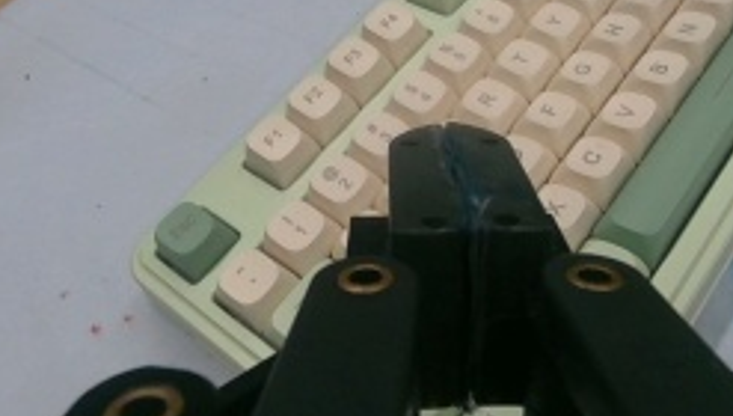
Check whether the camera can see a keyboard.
yes
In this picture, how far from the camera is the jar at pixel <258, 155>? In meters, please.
I don't see any jar in this image.
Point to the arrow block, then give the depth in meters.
This photo doesn't show any arrow block.
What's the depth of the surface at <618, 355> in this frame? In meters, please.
0.065 metres from the camera.
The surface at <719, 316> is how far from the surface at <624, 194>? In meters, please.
Around 0.043 metres, point to point.
